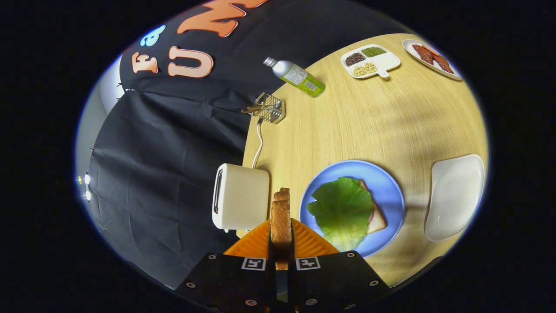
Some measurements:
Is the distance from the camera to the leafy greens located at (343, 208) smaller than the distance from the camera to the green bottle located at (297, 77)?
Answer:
yes
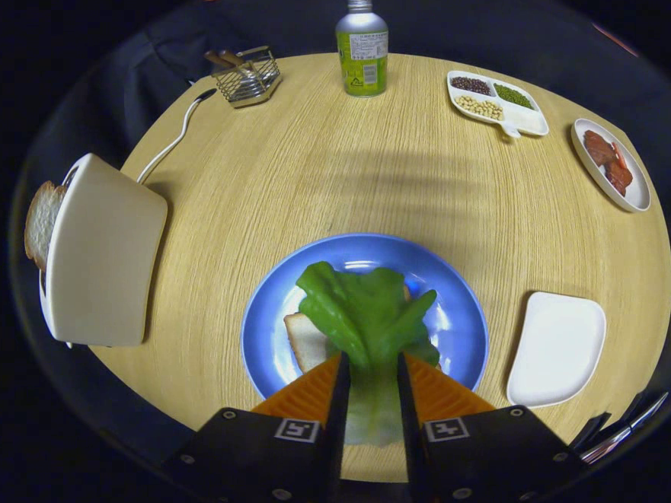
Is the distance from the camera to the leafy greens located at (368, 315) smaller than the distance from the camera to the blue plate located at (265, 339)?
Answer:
yes
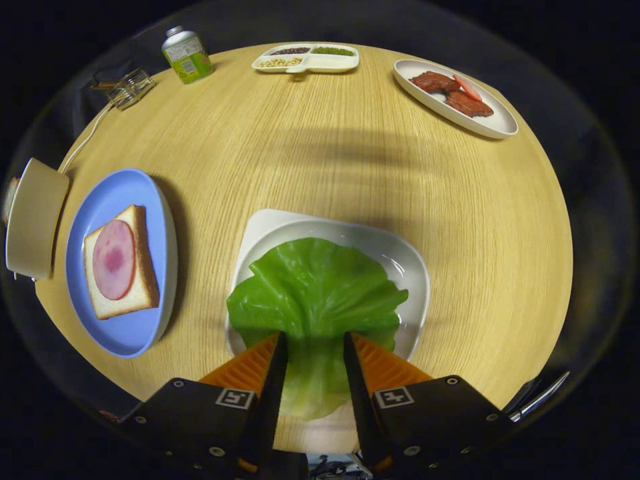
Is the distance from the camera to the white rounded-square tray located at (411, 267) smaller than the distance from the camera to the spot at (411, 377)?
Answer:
no
